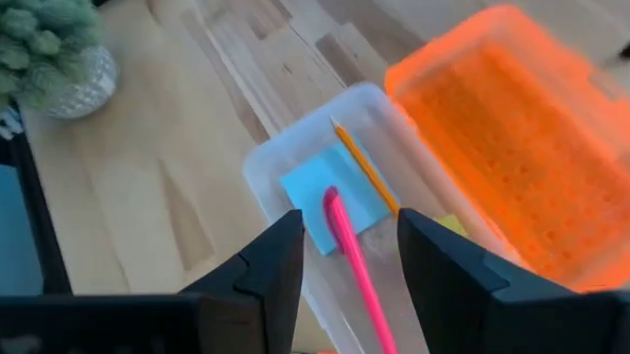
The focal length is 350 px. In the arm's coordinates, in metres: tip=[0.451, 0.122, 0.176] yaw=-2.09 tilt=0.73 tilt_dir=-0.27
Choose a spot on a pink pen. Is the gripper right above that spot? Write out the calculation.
Pink pen: at (349, 249)
Where the gripper would land: (384, 262)
Error right in the picture ≈ -0.026 m
Error up in the picture ≈ 0.009 m
Picture right, in the arm's axes = (cos(yaw), sin(yaw)) = (cos(-2.09), sin(-2.09)) = (-0.496, -0.868)
Picture up, in the arm's axes = (-sin(yaw), cos(yaw)) = (0.868, -0.496)
Move = error right × picture right + error up × picture up = -0.026 × (-0.496, -0.868) + 0.009 × (0.868, -0.496) = (0.021, 0.018) m
Target = tip + move = (0.451, 0.122) + (0.021, 0.018) = (0.472, 0.140) m
Length of the move = √(0.021² + 0.018²) = 0.028 m
Lined up (within 0.02 m)? 0.028 ≥ 0.02, so no
